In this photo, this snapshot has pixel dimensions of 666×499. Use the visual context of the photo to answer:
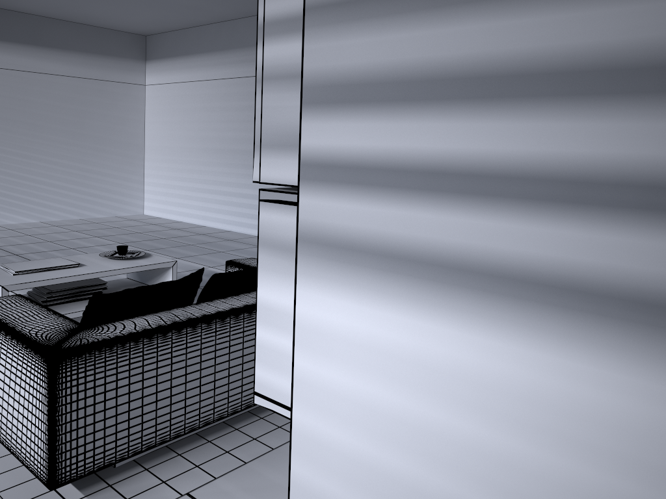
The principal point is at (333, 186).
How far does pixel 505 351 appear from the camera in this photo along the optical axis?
1.84 ft

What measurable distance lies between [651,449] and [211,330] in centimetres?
212

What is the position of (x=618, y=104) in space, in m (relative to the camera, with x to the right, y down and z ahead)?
(0.24, -0.07, 0.49)

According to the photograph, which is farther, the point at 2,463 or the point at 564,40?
the point at 2,463

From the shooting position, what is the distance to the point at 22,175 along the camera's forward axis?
8.40 m

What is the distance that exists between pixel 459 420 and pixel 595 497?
0.14 m

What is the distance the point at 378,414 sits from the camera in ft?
2.18

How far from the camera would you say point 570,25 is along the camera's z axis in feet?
1.68

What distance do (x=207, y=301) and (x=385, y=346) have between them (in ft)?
6.88

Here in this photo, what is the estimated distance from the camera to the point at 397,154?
64 centimetres

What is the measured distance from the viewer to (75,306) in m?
3.84

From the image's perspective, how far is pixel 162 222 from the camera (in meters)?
9.03

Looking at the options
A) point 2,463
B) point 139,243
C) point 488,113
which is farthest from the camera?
point 139,243

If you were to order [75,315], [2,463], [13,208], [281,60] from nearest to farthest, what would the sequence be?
1. [281,60]
2. [2,463]
3. [75,315]
4. [13,208]

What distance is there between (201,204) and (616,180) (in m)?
8.66

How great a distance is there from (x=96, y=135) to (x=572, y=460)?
963 cm

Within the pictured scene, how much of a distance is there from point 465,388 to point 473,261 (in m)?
0.13

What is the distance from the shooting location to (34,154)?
8508mm

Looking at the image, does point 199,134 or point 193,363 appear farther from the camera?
point 199,134

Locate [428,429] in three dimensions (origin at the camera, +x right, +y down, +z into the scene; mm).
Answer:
(103, 264, 620)

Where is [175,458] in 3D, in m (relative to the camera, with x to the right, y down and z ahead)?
(-0.63, 1.10, 2.30)

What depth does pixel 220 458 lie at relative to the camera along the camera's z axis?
7.60 ft
